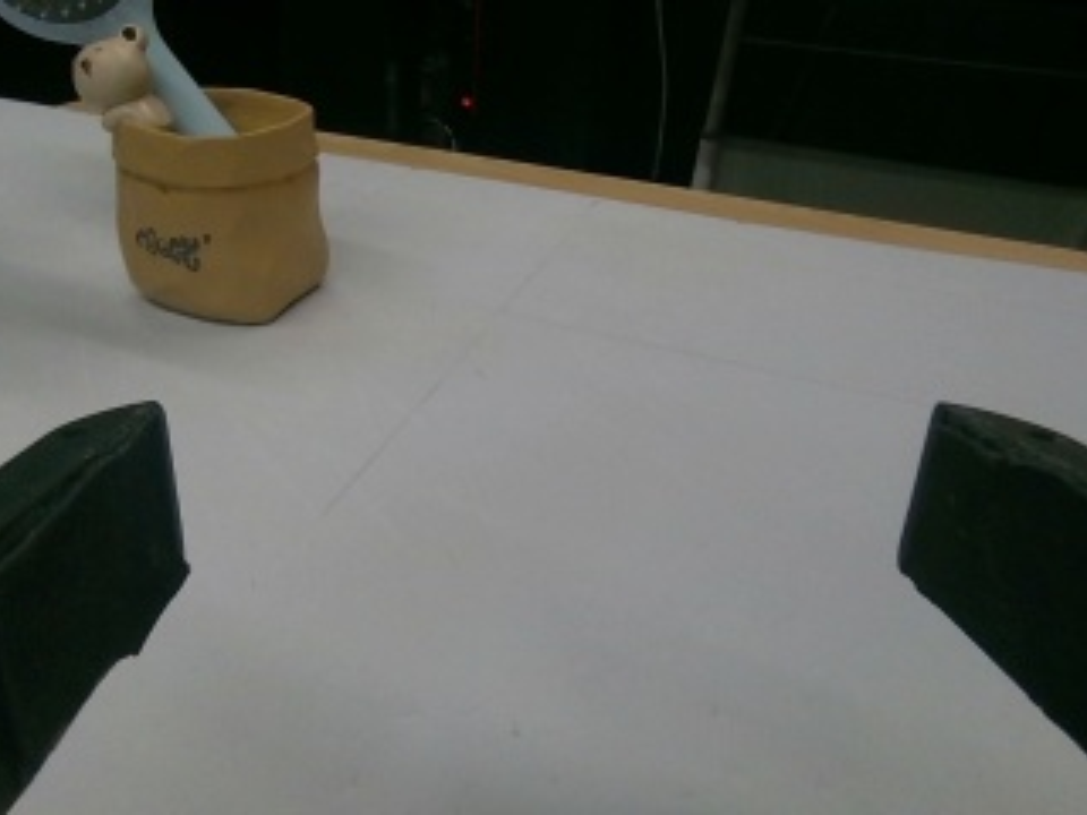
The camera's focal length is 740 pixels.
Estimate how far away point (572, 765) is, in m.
0.154
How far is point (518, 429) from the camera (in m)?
0.247
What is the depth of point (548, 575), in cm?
19.6
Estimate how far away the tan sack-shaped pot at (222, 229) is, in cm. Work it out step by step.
Physical size: about 7.9 cm
Edges: (117, 220), (316, 196)
Size in pixels = sqrt((316 - 117)^2 + (220 - 196)^2) = 200 px
Distance from the camera = focal length * physical size / size in pixels = 740 * 7.9 / 200 = 29.2 cm
